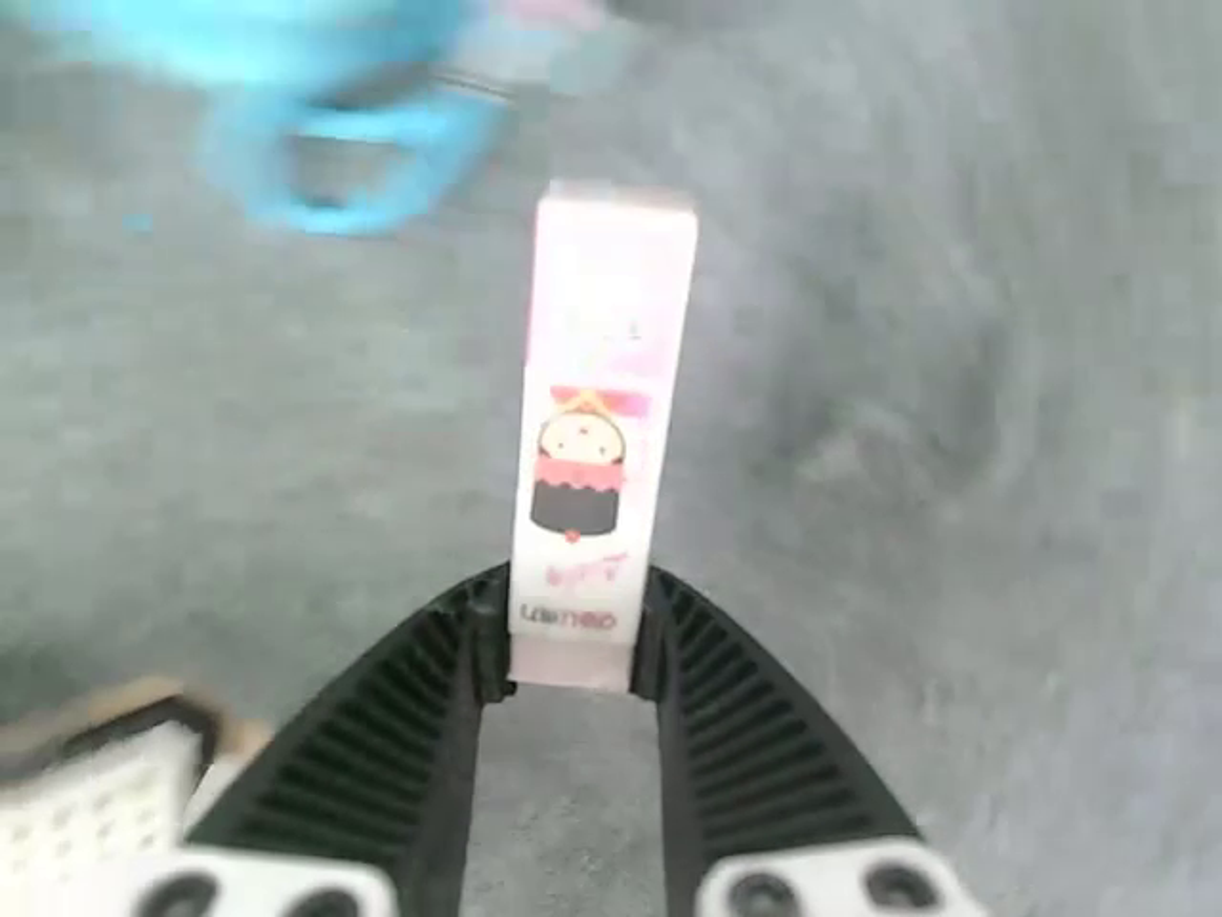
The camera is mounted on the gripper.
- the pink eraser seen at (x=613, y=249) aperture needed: 0.019 m.
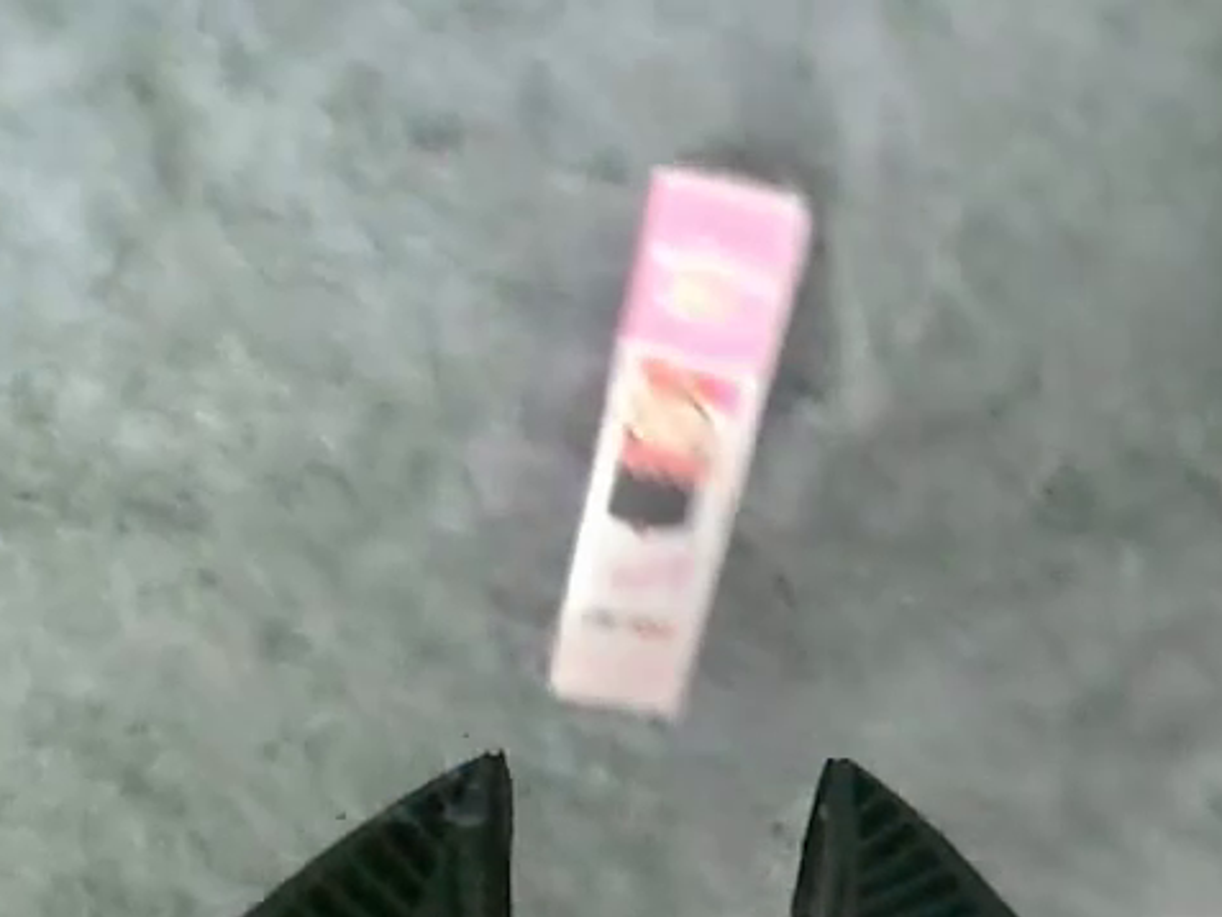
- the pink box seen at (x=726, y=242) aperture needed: 0.017 m.
